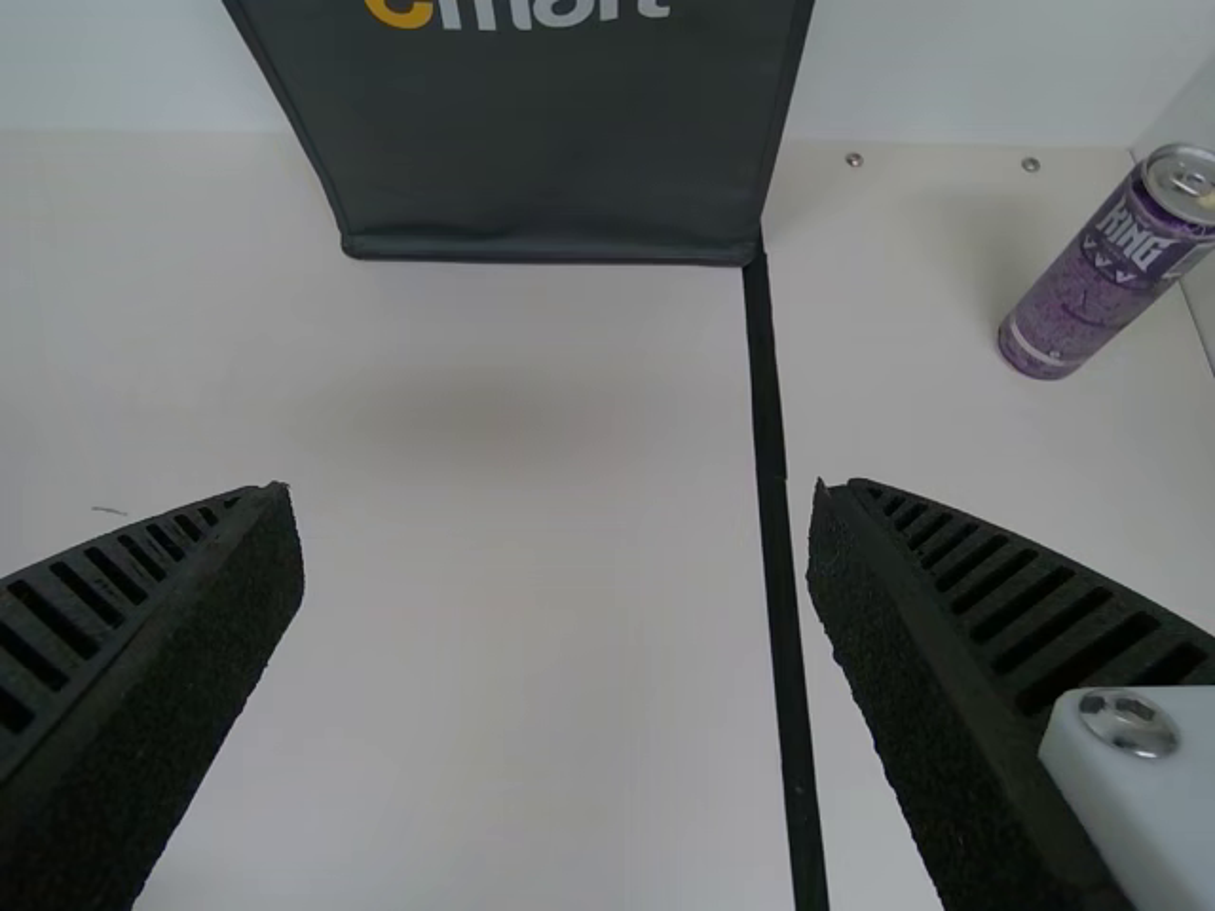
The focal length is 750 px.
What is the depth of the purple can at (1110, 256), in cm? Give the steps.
Real size ~ 5.5 cm
Endpoints: (1080, 231), (1156, 296)
Apparent size = sqrt((1156 - 1080)**2 + (296 - 231)**2) = 100 px
Depth = focal length * real size / apparent size = 750 * 5.5 / 100 = 41.2 cm
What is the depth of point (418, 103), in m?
0.415
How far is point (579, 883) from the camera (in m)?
0.375
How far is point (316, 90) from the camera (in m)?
0.410
